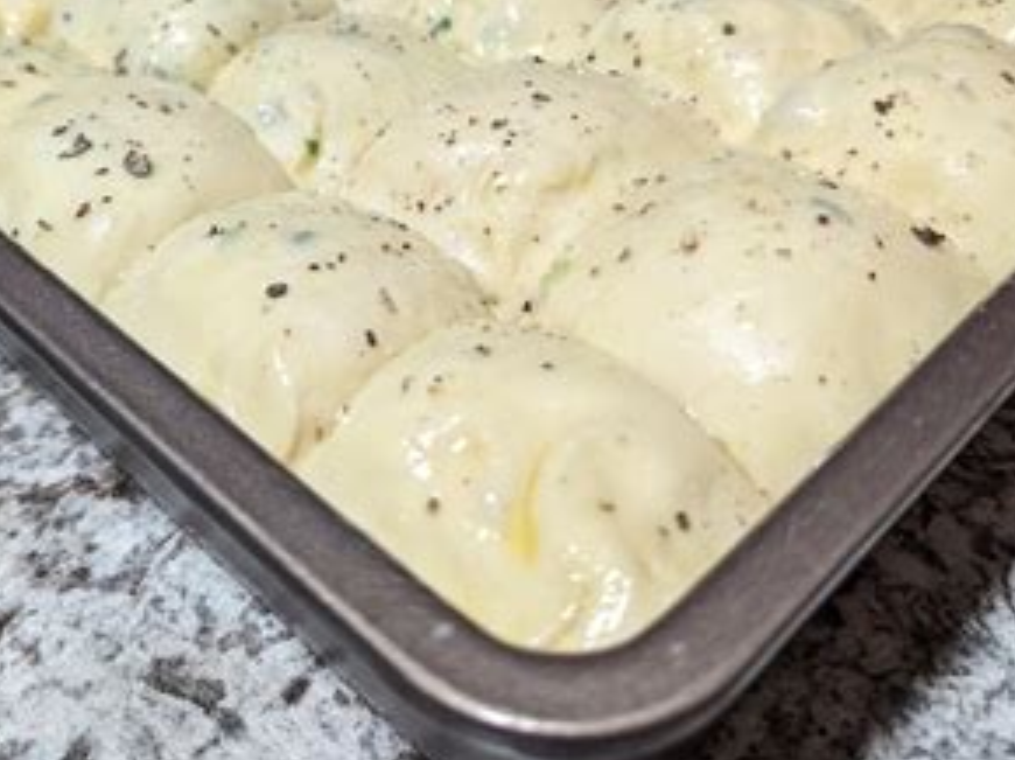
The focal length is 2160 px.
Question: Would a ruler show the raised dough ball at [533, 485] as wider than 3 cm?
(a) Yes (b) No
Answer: a

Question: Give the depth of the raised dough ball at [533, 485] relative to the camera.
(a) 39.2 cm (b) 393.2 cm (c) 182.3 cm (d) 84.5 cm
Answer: a

